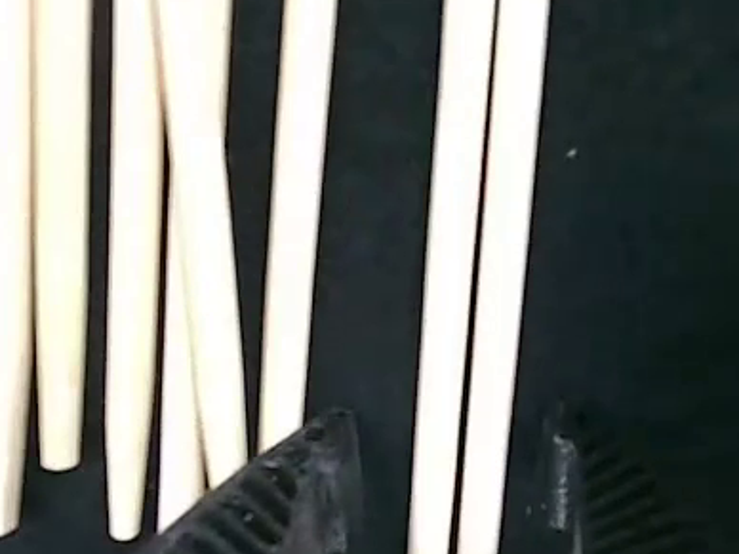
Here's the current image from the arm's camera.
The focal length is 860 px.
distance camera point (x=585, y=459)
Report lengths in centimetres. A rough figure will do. 11 cm
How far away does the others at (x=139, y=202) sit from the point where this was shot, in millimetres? 111 mm
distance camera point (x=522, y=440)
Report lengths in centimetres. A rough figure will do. 12 cm
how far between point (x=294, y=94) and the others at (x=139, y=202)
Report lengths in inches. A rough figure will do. 1 in
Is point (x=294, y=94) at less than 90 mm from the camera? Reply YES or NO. NO
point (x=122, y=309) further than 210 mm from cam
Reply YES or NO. NO
